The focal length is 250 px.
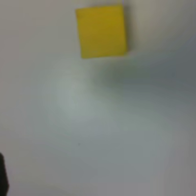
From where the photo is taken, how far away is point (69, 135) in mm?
270

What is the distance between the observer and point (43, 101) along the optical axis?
10.63 inches

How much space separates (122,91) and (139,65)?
0.031 metres

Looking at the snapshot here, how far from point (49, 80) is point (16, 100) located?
4.6cm

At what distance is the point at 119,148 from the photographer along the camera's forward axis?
26.1cm

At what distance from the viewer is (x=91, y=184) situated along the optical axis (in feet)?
0.900

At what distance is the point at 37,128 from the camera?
10.88 inches

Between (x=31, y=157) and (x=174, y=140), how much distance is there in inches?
6.26

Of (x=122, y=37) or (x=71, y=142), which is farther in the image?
(x=71, y=142)

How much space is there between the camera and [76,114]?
0.265 m

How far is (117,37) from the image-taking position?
215mm

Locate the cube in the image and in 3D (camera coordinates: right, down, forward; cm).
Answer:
(100,30), at (0.3, -5.9, 21.8)

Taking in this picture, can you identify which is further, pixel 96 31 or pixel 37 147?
pixel 37 147

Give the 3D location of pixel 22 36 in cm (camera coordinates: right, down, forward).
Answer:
(-8.0, -6.5, 26.3)

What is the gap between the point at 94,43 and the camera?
0.219 meters

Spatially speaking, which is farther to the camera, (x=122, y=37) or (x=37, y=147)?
(x=37, y=147)

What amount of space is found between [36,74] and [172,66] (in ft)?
0.466

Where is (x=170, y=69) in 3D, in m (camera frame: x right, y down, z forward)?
(0.070, -0.028, 0.239)
